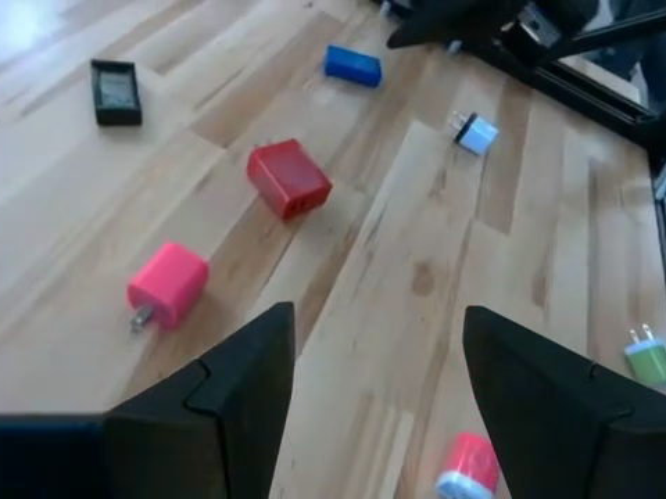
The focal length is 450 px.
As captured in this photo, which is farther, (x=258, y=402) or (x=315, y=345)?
(x=315, y=345)

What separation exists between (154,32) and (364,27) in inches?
10.36

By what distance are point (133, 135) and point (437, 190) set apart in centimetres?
27.8

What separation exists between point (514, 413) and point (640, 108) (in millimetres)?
727

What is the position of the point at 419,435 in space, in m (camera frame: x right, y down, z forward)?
(0.058, 0.124, 0.297)

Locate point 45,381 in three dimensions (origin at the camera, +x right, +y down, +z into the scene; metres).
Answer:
(-0.160, 0.074, 0.250)

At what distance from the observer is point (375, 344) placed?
0.326 metres

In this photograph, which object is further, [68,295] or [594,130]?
[594,130]

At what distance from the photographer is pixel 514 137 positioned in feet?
1.775

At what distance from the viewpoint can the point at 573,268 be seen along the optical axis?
17.35 inches

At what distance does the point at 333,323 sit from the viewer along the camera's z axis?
32.6 centimetres

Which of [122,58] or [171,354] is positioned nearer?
[171,354]

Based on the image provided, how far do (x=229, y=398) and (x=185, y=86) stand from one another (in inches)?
16.18

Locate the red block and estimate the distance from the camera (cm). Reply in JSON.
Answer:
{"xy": [290, 179], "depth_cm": 35.6}

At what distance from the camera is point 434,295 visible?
0.368 metres

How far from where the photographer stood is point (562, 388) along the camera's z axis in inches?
2.60

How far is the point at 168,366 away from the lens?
27.5cm

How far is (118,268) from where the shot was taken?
30.0 cm
